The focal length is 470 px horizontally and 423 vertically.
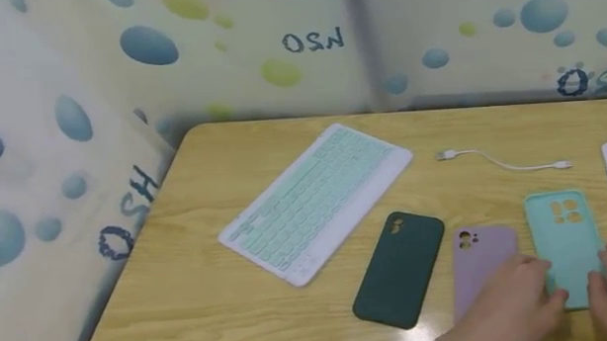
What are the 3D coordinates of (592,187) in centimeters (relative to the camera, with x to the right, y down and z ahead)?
(35.6, 2.6, 52.4)

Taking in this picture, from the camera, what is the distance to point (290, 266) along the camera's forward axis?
0.59 m

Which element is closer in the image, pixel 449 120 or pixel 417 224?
pixel 417 224

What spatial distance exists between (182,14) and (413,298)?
0.47 meters

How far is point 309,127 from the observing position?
742mm

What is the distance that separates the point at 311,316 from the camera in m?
0.54

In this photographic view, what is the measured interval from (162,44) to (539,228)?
54.5 centimetres

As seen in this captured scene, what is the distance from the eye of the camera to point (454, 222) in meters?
0.56

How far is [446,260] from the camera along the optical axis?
1.740 ft

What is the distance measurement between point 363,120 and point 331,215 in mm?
190

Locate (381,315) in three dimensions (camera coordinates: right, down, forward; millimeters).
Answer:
(83, 176, 515)

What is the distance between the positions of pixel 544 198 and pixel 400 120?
0.26 metres

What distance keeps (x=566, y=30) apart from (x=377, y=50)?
257 millimetres

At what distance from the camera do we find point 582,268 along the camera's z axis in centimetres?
47.2

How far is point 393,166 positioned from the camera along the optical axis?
640 mm

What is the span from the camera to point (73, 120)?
0.62 metres

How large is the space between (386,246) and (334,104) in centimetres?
27.0

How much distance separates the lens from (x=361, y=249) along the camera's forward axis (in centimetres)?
57.9

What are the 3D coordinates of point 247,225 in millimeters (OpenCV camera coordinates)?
(-67, 77, 644)
